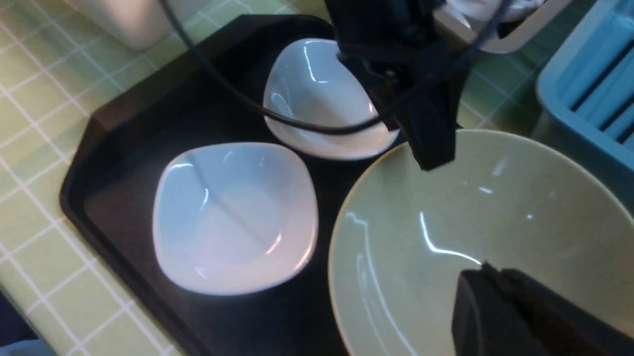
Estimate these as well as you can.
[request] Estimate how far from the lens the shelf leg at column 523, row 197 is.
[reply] Not in the image
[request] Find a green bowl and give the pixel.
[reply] column 470, row 212
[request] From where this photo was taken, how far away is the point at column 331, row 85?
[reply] 17.5 inches
